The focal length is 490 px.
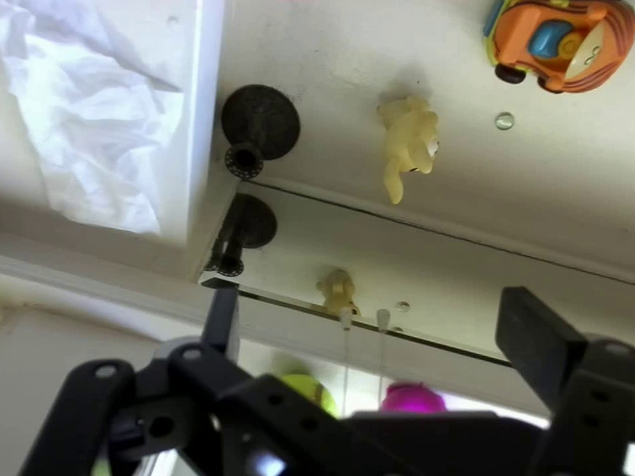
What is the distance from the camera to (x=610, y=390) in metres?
0.099

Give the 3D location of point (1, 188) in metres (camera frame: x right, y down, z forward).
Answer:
(-0.281, -0.044, 0.412)

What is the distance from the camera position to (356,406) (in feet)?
1.325

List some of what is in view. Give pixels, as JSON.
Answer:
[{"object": "ball", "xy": [310, 389]}]

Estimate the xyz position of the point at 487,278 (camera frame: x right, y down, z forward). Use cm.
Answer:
(23.3, 5.6, 68.9)

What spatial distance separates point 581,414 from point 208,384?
0.072 meters

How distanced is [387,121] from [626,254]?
36.1 centimetres

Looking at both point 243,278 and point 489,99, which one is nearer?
point 489,99

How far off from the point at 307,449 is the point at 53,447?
0.045 m

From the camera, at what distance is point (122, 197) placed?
0.373 metres

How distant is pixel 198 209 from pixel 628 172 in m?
0.479

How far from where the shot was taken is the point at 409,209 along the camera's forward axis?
2.103 ft

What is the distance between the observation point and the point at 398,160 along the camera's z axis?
481mm

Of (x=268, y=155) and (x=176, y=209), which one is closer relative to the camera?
(x=176, y=209)

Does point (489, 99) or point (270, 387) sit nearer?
point (270, 387)

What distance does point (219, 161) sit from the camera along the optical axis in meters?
0.582

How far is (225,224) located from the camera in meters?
0.629

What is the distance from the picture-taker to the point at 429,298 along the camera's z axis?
73.2cm
